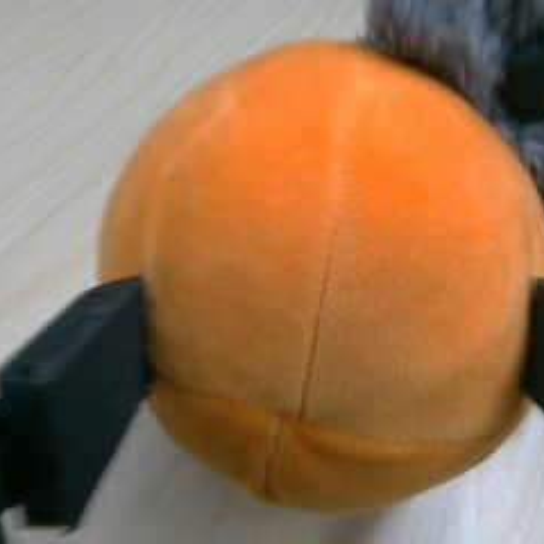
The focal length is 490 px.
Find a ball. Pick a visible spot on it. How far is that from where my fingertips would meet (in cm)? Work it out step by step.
Where the fingertips would meet: at (334, 304), depth ≈ 11.4 cm
Ball: at (320, 273), depth ≈ 7.9 cm
Ahead = object depth - fingertip depth = 7.9 - 11.4 = -3.5 cm
Right of the fingertips ≈ -0.5 cm
Down from the fingertips ≈ -0.7 cm
Distance = sqrt(ahead^2 + right^2 + down^2) = sqrt((-3.5)^2 + (-0.5)^2 + (-0.7)^2) = 3.6 cm
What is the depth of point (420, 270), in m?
0.080
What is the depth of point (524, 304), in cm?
8.7
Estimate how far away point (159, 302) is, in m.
0.086
